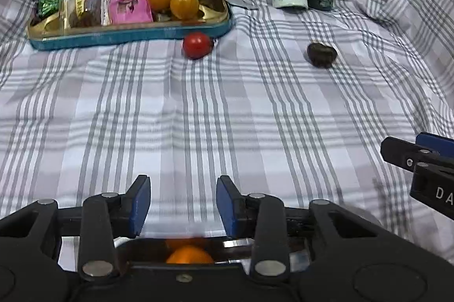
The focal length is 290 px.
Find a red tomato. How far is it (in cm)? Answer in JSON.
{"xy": [196, 45], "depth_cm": 36.2}
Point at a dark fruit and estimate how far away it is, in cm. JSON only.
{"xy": [322, 53], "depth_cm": 35.7}
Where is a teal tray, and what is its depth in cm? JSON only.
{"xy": [128, 35], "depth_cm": 38.7}
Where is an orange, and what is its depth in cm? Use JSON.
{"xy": [188, 255], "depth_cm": 20.3}
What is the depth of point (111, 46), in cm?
39.5
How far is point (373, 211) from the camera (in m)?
0.237
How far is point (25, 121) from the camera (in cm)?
29.8
